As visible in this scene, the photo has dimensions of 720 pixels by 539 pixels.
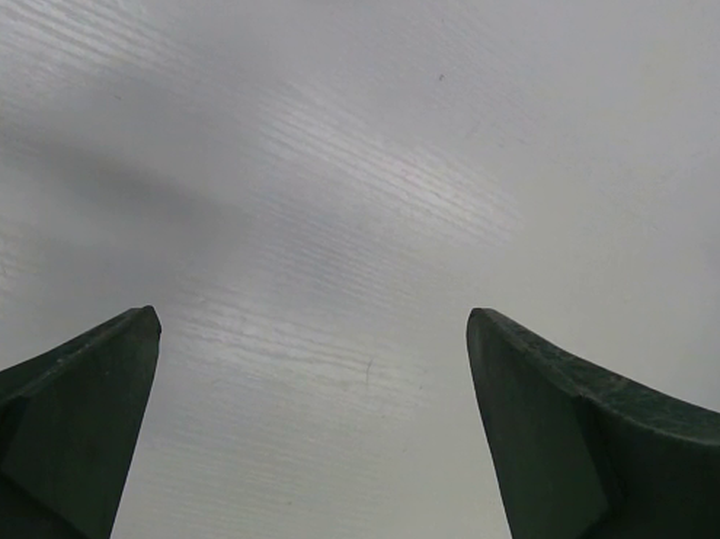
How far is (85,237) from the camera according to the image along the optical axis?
202 millimetres

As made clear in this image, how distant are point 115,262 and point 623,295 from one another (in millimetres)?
263

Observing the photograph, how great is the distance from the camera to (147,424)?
232mm

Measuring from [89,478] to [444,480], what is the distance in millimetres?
233

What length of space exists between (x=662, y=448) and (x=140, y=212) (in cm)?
18.8

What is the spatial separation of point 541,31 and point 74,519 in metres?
0.25

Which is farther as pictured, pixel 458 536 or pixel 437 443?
pixel 458 536

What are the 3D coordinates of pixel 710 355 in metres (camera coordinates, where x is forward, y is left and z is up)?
(0.367, -0.220, -0.054)

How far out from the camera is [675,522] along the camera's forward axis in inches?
2.47

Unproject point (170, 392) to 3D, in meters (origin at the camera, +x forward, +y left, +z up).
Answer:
(0.232, 0.078, -0.051)

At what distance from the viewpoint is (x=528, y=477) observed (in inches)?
4.21

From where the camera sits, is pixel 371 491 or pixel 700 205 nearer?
pixel 371 491

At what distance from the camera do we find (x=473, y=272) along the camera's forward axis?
276 mm

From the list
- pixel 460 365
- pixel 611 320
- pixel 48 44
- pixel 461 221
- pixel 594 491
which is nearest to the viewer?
pixel 594 491

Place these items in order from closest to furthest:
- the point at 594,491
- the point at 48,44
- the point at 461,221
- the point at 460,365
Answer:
the point at 594,491 < the point at 48,44 < the point at 461,221 < the point at 460,365

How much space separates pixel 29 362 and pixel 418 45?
0.19 metres

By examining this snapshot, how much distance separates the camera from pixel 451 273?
271 millimetres

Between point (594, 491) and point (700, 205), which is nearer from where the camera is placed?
point (594, 491)

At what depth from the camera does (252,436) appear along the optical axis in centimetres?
25.3

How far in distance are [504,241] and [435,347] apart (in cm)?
6.1

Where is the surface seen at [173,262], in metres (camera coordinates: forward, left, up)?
(0.218, 0.072, 0.003)

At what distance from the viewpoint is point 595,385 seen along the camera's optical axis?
0.09m

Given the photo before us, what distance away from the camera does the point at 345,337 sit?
10.14 inches
